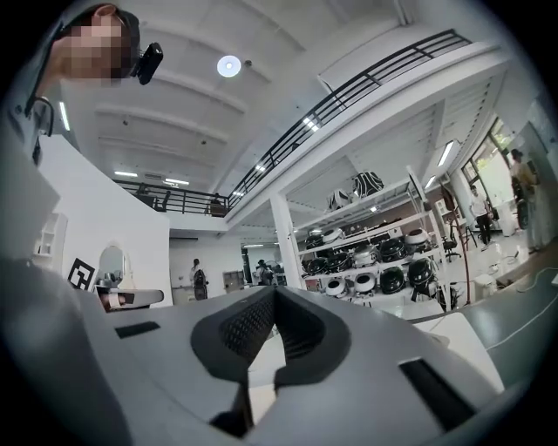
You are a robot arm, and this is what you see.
The scene depth at point column 175, row 295 is 3.24 meters.
Point column 213, row 263 has a depth from the camera of 4.64 meters.
Checking point column 229, row 274 against point column 336, row 181, the farther from the camera turns out to be point column 229, row 274.
Measured from the camera, point column 318, row 197 is 3.54 meters away.
Checking point column 164, row 273 against point column 268, row 189, the one with less depth is point column 164, row 273.
